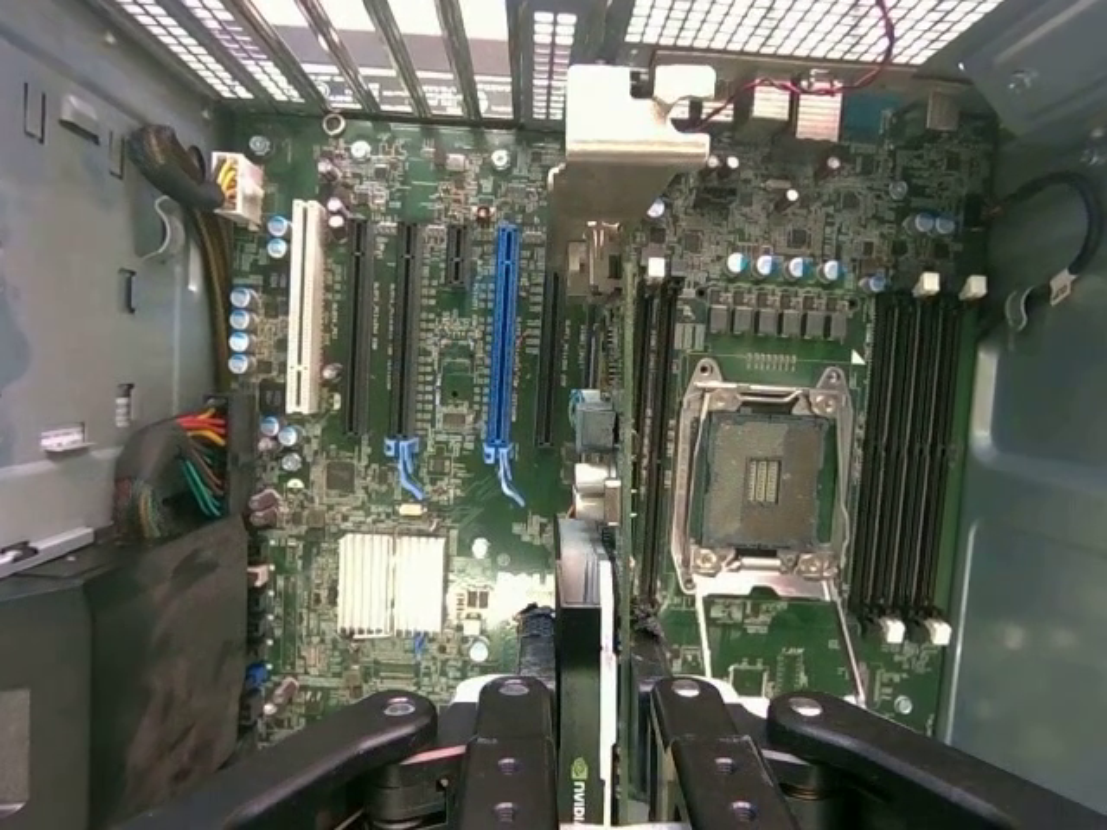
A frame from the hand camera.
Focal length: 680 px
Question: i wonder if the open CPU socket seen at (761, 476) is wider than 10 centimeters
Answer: nope

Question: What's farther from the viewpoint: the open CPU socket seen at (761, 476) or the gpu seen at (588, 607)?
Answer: That's the open CPU socket.

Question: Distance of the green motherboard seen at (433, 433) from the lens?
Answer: Roughly 29.3 centimeters.

